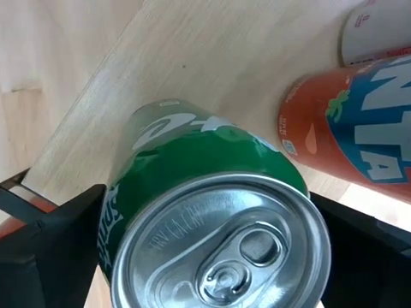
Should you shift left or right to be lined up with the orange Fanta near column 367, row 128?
right
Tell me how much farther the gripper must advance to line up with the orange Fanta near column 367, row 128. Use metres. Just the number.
0.012
